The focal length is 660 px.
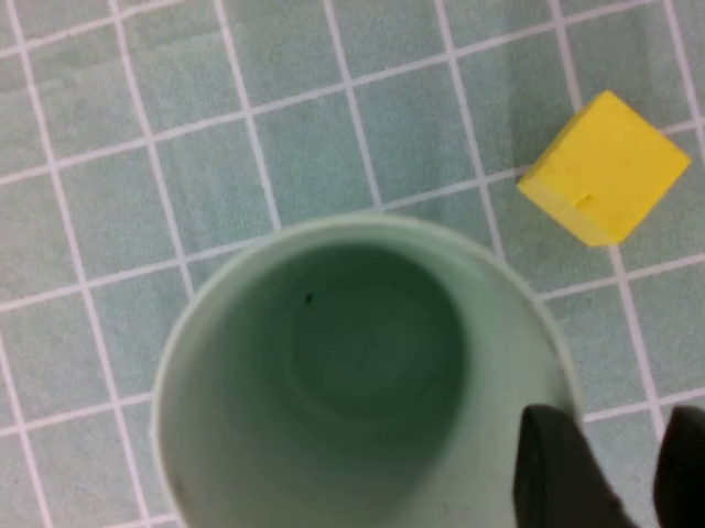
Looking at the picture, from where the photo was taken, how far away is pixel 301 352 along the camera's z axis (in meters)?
0.265

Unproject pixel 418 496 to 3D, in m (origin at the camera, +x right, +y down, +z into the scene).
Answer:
(0.019, 0.059, 0.176)

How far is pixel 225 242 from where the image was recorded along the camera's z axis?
0.895 feet

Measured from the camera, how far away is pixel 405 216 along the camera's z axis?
26.7 centimetres

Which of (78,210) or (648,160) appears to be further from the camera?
(78,210)

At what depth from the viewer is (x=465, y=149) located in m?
0.265

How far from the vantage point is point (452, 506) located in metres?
0.163

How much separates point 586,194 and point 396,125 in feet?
0.259

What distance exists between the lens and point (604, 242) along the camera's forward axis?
0.242 m

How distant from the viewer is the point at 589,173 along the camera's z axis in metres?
0.231

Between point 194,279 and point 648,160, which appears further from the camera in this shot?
point 194,279

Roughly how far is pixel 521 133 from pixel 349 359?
11.2 cm

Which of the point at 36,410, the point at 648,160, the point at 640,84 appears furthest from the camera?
the point at 36,410

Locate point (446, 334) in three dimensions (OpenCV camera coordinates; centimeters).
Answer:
(3.9, 2.4, 25.6)

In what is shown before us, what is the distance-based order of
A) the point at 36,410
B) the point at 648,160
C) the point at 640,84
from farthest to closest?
the point at 36,410
the point at 640,84
the point at 648,160

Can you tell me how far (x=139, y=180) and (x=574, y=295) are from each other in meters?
0.181

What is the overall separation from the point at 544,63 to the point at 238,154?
0.126 m

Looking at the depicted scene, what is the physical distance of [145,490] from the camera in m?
0.277

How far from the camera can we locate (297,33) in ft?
0.881

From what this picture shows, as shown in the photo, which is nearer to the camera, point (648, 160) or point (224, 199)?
point (648, 160)

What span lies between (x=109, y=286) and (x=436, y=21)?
6.70 inches

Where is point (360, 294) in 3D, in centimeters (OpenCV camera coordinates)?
(0.7, 0.8, 26.3)

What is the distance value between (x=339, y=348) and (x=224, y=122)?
103 millimetres
